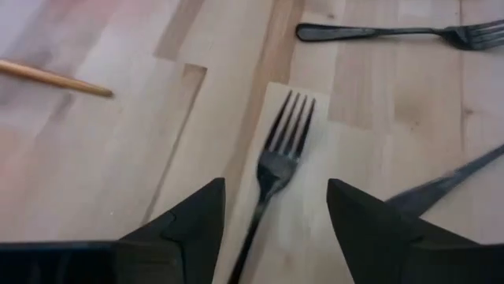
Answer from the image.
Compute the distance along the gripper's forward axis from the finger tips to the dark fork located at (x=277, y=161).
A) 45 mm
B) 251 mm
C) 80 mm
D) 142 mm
A
